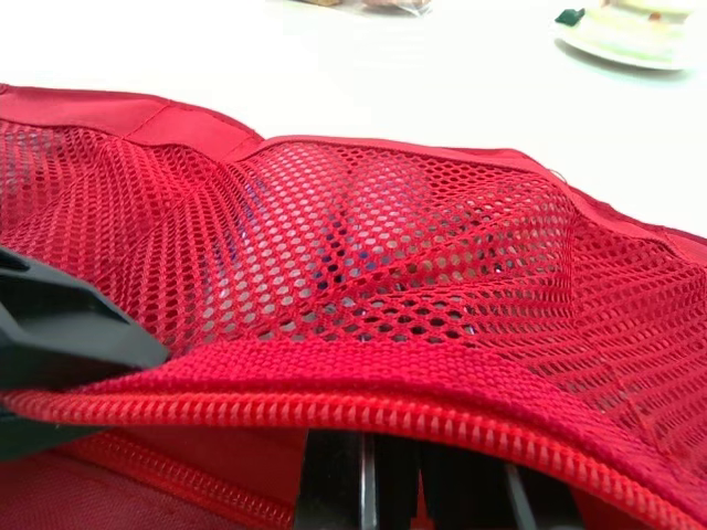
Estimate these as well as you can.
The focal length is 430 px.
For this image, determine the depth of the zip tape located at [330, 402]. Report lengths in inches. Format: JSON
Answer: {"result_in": 2.4}
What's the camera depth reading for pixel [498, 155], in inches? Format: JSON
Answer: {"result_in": 6.3}
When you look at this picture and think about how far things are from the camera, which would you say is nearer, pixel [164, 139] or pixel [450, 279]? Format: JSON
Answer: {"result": "pixel [450, 279]"}
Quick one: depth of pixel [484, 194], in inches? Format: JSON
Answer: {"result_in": 5.1}
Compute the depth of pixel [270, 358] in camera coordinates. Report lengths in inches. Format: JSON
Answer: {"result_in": 2.8}
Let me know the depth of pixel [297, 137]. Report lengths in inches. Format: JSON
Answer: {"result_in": 6.0}
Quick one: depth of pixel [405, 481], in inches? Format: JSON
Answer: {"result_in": 2.6}
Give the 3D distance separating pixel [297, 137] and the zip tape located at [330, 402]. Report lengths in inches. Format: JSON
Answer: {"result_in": 4.4}
